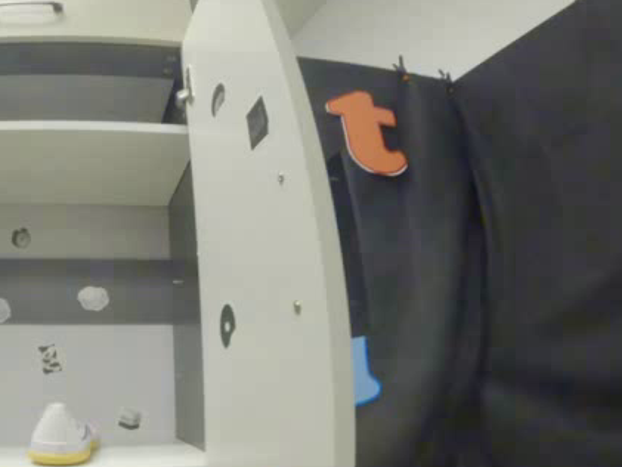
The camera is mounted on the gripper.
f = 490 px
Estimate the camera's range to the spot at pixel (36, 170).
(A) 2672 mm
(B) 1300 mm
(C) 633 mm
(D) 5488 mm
C
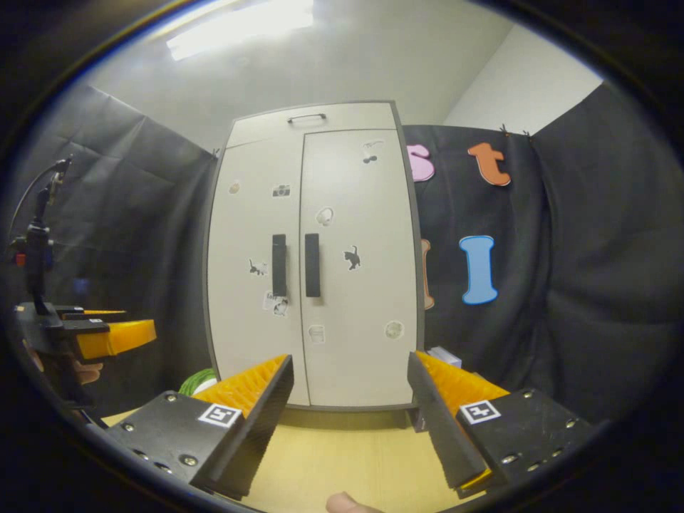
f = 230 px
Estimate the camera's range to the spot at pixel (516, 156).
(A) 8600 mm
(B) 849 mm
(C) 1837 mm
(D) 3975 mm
B
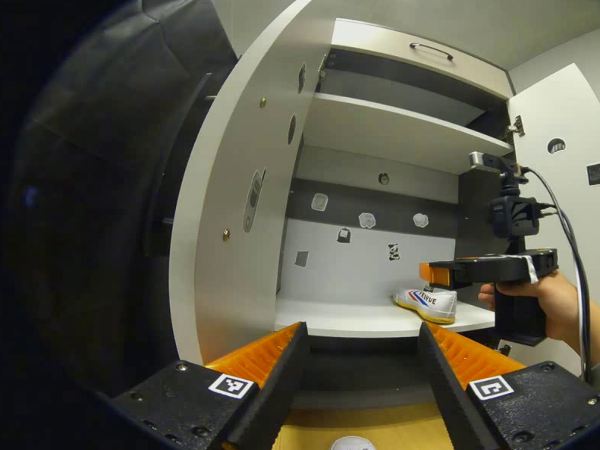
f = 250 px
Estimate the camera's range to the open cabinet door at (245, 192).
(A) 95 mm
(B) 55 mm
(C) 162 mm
C
